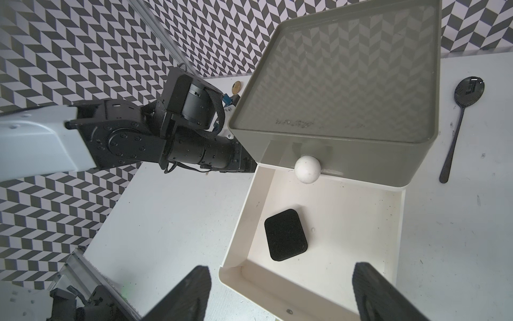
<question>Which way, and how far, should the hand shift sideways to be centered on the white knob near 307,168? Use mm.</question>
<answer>right 32 millimetres</answer>
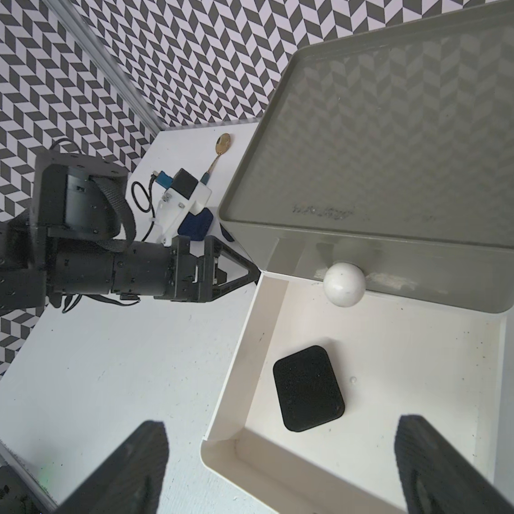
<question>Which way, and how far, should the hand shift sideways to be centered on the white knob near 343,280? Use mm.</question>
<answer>right 46 millimetres</answer>
